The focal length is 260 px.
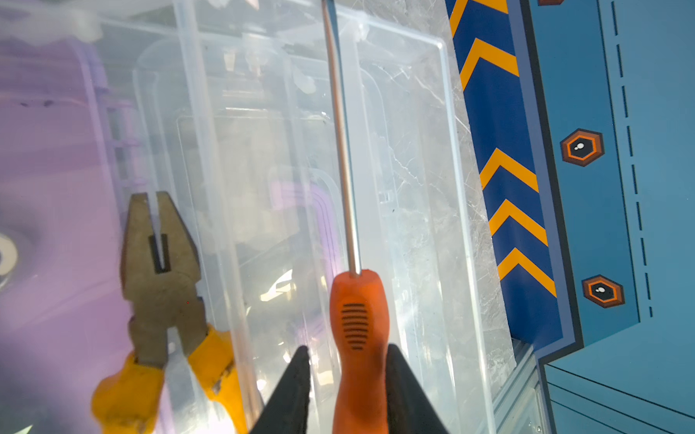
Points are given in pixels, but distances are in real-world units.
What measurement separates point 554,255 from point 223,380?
488 millimetres

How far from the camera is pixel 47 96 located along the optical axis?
143 millimetres

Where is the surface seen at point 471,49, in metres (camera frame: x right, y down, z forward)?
(0.202, -0.256, 0.420)

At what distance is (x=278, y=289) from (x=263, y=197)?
0.236 feet

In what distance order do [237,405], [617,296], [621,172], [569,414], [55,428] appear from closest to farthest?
[237,405]
[55,428]
[621,172]
[617,296]
[569,414]

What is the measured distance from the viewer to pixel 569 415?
47.4 cm

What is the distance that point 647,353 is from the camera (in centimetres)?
36.3

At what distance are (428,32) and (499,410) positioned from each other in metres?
0.53

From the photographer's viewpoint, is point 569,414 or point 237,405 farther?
point 569,414

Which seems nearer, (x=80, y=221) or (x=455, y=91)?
(x=80, y=221)

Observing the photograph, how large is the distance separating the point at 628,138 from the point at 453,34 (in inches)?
11.16

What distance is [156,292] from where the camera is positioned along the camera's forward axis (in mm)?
97

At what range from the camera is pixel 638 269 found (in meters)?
0.34

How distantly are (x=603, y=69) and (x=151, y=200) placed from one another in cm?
47.1

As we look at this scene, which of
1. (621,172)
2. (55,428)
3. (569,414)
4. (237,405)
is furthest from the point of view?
(569,414)

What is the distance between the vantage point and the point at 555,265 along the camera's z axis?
0.42m

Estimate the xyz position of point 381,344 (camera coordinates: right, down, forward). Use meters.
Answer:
(0.012, 0.043, 0.095)

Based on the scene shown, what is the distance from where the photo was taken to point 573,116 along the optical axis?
34.7cm

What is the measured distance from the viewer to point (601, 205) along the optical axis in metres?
0.35

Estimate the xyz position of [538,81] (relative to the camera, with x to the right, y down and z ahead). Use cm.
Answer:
(27.0, -18.0, 36.5)

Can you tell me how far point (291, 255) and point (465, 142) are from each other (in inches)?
11.82

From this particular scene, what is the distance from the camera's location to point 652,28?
0.28 meters

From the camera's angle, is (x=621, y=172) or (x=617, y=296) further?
(x=617, y=296)
